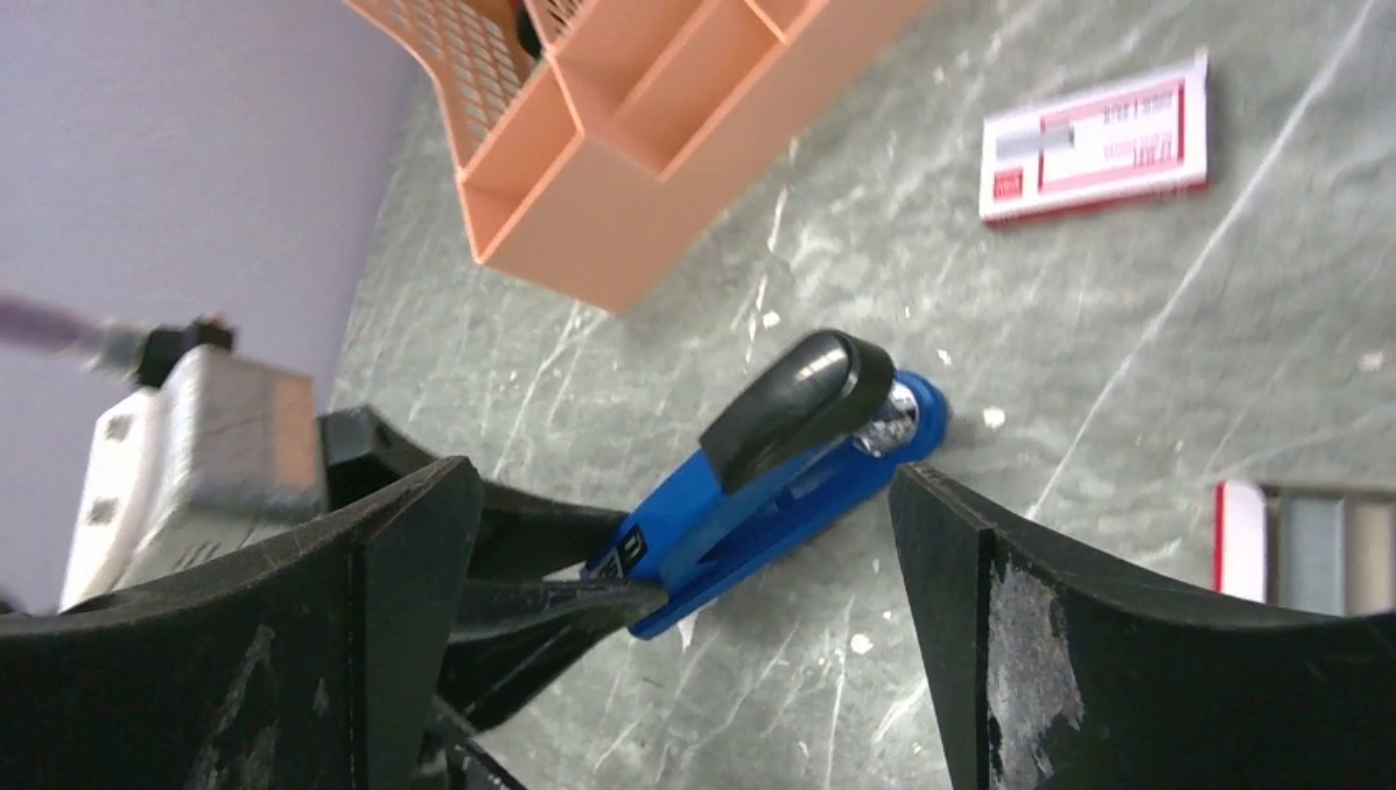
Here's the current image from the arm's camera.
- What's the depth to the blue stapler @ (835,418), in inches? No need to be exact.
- Roughly 9 inches.
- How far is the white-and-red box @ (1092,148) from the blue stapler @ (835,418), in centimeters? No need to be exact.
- Straight line: 12 centimeters.
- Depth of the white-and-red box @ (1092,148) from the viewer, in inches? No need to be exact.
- The depth is 9 inches.
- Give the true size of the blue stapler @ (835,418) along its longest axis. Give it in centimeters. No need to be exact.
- Probably 11 centimeters.
